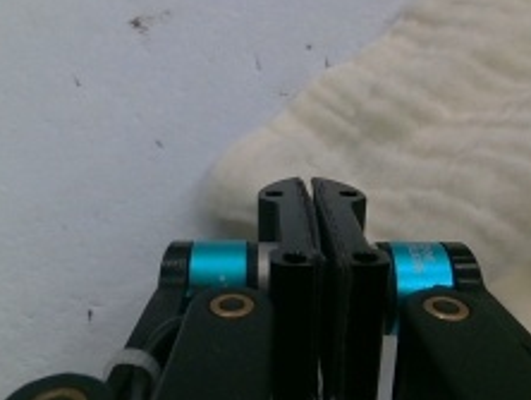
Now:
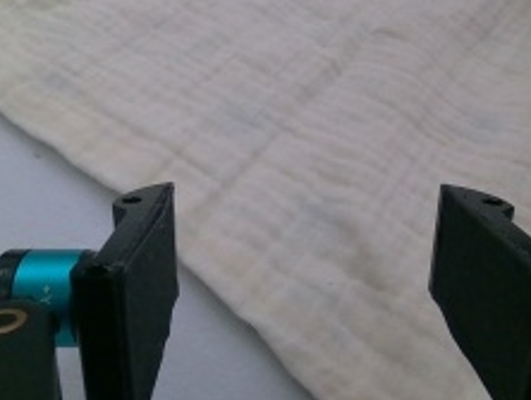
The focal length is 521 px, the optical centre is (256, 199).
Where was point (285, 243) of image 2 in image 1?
hidden
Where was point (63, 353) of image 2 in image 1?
out of view
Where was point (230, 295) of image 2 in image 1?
hidden
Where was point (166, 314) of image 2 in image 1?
on the gripper
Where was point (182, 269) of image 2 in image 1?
hidden
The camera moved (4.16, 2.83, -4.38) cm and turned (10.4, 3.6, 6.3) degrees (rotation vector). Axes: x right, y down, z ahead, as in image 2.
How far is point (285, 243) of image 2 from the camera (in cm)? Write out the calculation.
Match in image 1: hidden, so can't triangulate
Estimated depth ≈ 16.4 cm
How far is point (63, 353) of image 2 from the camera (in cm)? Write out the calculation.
Match in image 1: out of view, so can't triangulate
Estimated depth ≈ 12.8 cm
